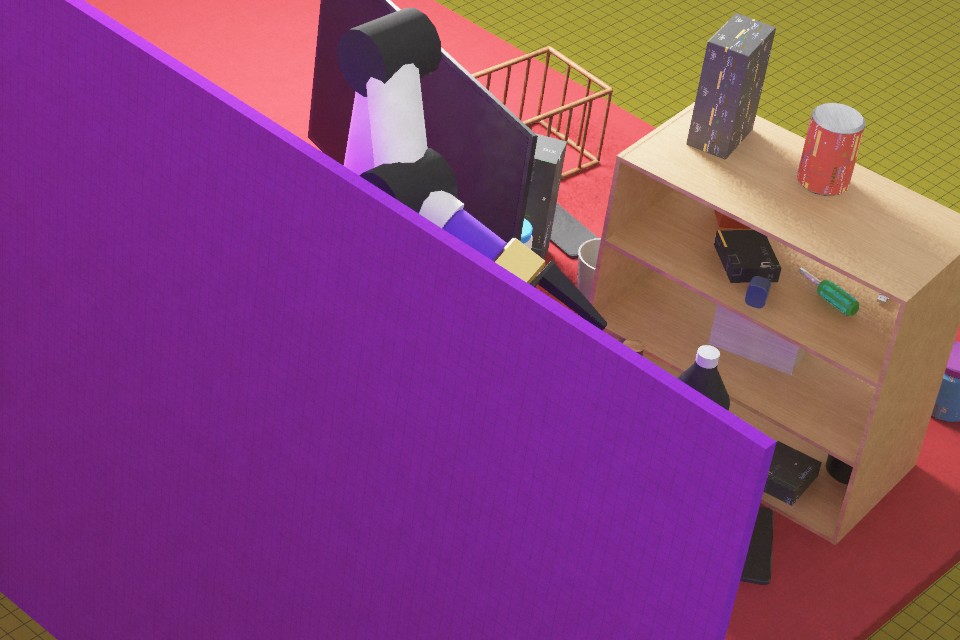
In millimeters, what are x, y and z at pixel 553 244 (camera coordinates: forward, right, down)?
(3852, 119, -123)

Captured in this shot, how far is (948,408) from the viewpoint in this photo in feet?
11.776

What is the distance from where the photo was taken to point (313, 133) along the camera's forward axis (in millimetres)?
3751

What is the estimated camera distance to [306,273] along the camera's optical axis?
9.978 ft

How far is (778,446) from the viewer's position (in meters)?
3.460

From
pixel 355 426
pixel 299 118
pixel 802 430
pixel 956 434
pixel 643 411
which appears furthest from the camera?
pixel 299 118

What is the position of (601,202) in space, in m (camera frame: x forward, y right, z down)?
(3.968, 0.203, -0.197)

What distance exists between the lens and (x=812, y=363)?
343.8 centimetres

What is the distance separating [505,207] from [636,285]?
0.312 metres

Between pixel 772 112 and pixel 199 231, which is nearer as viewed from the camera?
pixel 199 231

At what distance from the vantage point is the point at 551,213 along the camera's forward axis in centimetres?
375.4

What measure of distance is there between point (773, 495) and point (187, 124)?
1003mm

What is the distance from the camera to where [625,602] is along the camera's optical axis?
286.6 centimetres

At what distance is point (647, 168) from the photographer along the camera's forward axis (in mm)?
3270

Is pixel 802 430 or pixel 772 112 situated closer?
pixel 802 430

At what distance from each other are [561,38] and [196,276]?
100.48 inches

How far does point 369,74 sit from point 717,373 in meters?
0.612

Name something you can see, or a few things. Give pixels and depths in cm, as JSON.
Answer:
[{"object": "charger", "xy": [758, 292], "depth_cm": 327.0}, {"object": "box", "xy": [746, 255], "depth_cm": 333.8}]
